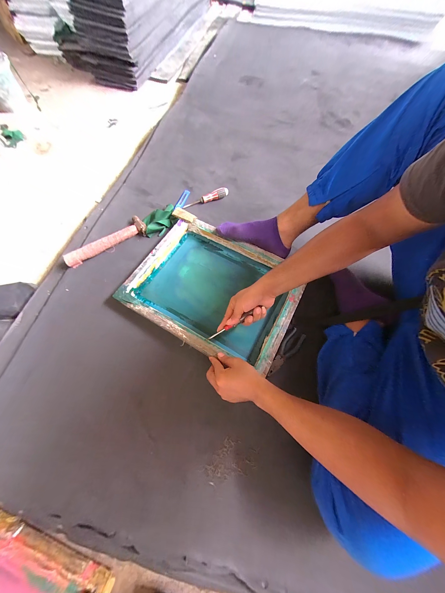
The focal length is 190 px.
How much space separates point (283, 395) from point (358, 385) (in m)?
0.184

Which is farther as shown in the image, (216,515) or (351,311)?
(351,311)

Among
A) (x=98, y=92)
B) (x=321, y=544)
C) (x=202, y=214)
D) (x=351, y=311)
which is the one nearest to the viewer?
(x=321, y=544)

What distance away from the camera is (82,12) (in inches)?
32.60

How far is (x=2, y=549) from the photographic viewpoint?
0.368 metres

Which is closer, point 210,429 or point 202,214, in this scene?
point 210,429

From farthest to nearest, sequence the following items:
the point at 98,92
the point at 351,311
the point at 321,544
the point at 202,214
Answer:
the point at 98,92 → the point at 202,214 → the point at 351,311 → the point at 321,544

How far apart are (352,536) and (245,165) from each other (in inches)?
40.27

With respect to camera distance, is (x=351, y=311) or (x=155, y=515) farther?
(x=351, y=311)

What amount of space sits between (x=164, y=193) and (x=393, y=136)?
25.73 inches

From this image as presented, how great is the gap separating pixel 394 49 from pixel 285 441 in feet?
6.134

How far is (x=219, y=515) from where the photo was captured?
1.208ft

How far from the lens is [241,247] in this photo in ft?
1.953

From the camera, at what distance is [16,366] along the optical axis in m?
0.471

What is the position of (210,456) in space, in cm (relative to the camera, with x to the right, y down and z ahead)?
(-2.5, 35.0, 41.1)

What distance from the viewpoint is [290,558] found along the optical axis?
0.348 meters

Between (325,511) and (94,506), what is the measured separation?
1.376 ft

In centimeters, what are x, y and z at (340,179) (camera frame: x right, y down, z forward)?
(27.6, -27.2, 43.7)

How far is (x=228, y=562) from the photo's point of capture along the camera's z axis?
1.112 feet

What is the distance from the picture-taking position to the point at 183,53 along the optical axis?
4.225ft

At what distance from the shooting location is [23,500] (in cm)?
35.7

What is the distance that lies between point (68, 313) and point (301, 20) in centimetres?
213.4

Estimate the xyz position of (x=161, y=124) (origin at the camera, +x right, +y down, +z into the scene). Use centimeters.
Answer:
(-26.2, -73.7, 80.1)
